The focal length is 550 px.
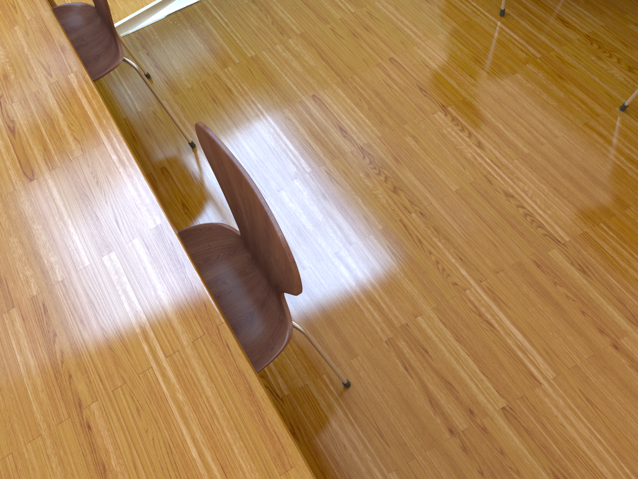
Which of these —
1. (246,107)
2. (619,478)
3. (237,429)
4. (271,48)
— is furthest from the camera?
(271,48)

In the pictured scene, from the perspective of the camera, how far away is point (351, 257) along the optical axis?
1613 mm

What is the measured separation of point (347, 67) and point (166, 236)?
3.96 ft

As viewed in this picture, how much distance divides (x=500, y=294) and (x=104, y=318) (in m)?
1.02

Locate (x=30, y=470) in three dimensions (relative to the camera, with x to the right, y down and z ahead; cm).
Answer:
(-44, 35, 84)

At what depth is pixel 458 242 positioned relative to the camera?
1.59 m

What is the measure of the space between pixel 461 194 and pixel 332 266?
1.48ft

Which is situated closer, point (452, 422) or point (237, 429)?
point (237, 429)

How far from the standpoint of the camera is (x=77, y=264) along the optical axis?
1.00 meters

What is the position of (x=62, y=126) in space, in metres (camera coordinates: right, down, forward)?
(-0.54, -0.24, 1.17)

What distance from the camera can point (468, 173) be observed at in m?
1.70

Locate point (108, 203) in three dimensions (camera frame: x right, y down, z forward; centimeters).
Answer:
(-40, -7, 106)

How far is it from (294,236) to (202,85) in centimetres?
75

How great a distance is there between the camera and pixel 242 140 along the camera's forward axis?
1.88 meters

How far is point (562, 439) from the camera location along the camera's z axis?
1.31m

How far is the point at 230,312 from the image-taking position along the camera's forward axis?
1.17 meters

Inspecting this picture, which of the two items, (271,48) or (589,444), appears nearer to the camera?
(589,444)

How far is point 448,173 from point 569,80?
54 cm

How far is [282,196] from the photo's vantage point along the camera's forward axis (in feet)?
5.73

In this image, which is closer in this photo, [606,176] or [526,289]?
[526,289]

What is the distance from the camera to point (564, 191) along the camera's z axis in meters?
1.62

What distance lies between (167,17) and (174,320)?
67.4 inches

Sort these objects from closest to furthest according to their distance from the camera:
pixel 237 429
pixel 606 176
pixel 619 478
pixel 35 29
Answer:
pixel 237 429, pixel 619 478, pixel 35 29, pixel 606 176
